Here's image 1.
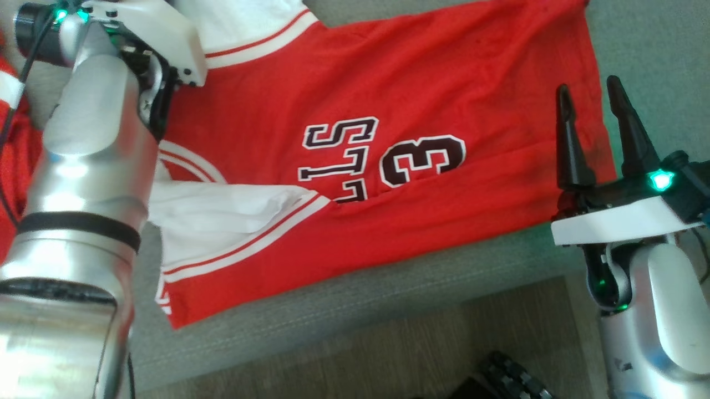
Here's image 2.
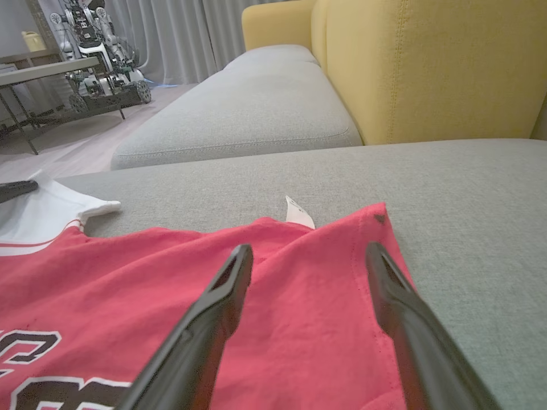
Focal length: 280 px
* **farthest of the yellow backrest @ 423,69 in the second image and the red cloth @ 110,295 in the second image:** The yellow backrest.
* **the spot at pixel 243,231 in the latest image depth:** 8.2 inches.
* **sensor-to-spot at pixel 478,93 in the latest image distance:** 17.9 inches.
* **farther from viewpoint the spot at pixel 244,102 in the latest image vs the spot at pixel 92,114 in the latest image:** The spot at pixel 92,114 in the latest image.
